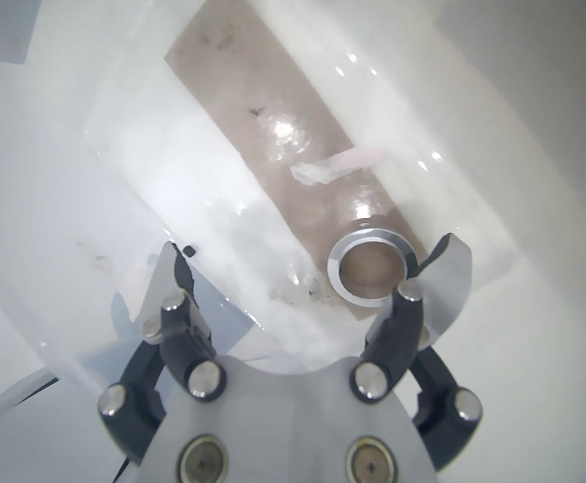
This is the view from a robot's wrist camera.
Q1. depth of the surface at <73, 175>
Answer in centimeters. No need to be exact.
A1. Close to 18 centimeters.

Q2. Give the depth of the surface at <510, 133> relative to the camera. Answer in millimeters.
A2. Estimated at 101 millimeters.

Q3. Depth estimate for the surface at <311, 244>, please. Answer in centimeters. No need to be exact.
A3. Roughly 14 centimeters from the viewpoint.

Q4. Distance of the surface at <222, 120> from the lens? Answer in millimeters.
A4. About 133 millimeters from the camera.

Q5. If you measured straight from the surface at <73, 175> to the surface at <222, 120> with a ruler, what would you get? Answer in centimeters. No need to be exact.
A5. They're about 15 centimeters apart.

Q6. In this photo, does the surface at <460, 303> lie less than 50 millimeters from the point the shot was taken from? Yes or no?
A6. No

